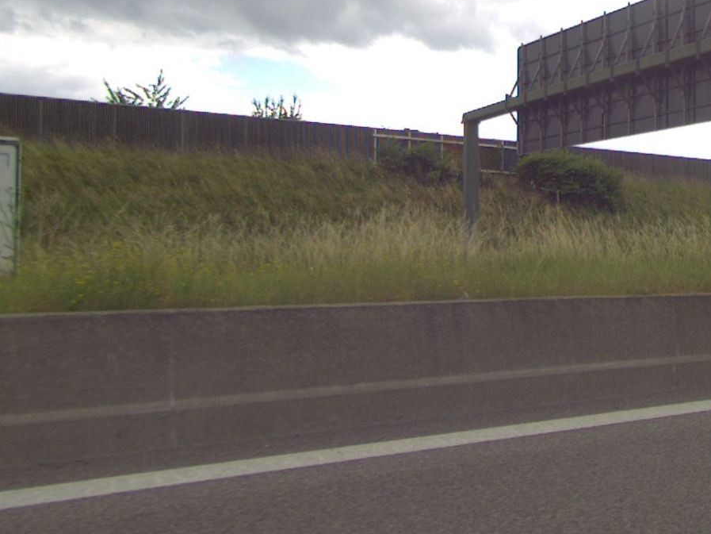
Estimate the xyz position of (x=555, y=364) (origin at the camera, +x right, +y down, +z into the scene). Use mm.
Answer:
(1817, 850, 6990)

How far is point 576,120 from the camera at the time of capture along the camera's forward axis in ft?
90.2

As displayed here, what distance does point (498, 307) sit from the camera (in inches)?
270

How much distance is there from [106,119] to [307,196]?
957 centimetres

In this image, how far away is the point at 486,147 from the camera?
44.4 meters

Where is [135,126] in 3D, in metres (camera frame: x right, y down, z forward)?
(-10.00, -6.19, 36.73)

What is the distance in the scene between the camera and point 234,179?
34906 millimetres

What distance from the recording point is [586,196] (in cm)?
4310

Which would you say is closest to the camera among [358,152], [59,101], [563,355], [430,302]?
[430,302]

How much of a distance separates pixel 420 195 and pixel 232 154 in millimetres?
9211

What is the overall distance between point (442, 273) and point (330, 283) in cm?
130

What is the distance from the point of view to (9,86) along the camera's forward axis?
34522 millimetres

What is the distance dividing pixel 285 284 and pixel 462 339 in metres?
1.56

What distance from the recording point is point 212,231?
32.0 metres

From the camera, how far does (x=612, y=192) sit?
44.0m

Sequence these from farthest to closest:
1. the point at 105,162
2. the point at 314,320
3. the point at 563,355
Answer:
1. the point at 105,162
2. the point at 563,355
3. the point at 314,320

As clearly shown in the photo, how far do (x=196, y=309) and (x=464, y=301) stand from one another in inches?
90.0

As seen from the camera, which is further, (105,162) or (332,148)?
(332,148)

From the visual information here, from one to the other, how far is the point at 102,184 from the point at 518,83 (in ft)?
60.7

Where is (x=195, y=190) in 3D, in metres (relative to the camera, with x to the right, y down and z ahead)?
(-6.63, -3.08, 33.55)

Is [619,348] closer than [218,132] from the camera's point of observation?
Yes

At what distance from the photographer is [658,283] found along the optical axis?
8187 millimetres

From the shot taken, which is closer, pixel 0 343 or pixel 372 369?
pixel 0 343
